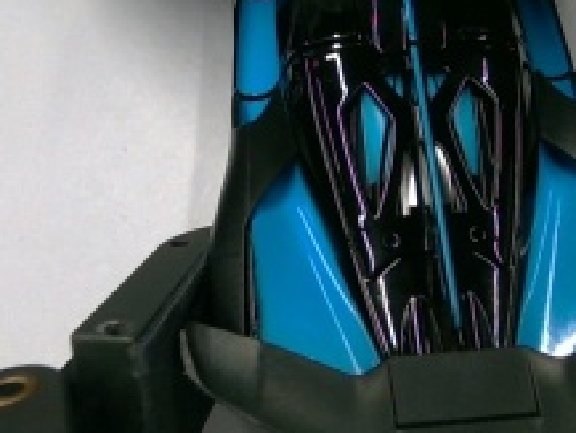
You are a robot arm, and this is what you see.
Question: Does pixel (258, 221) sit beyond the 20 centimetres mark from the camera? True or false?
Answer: false

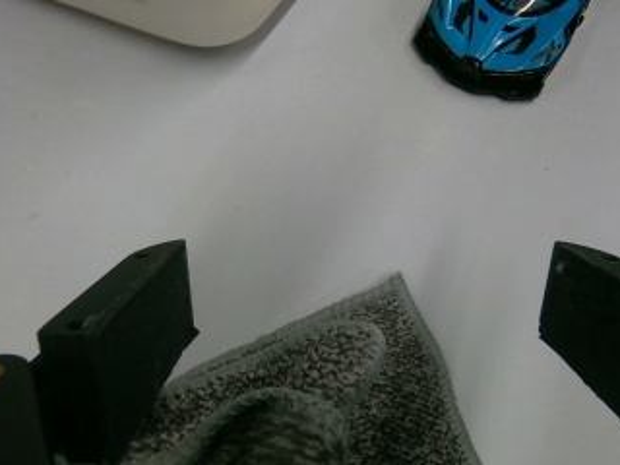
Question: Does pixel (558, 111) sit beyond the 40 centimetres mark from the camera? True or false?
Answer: false

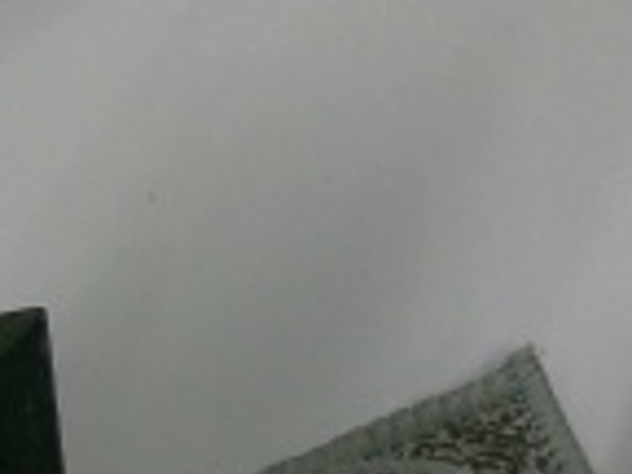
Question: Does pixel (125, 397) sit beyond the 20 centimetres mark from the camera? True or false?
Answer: false

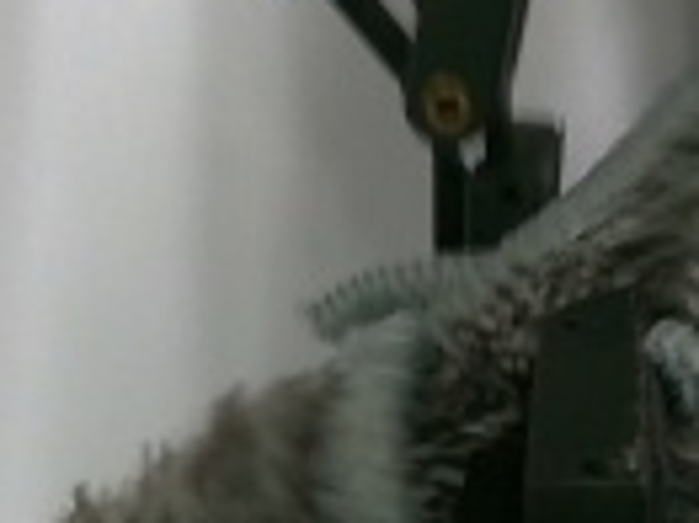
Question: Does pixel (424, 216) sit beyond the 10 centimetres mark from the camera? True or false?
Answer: true

